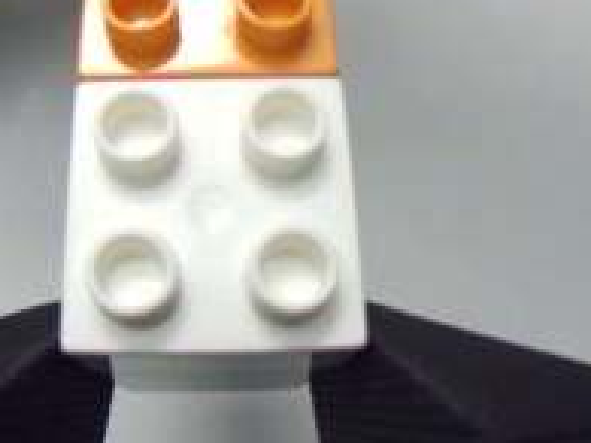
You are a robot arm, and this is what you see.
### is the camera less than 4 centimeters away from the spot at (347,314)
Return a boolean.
false

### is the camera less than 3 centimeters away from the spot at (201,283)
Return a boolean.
false

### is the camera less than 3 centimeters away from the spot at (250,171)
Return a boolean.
false

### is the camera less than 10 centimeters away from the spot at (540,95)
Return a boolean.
false

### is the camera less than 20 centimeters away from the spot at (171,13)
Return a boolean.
true

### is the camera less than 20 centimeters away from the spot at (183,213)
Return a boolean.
true

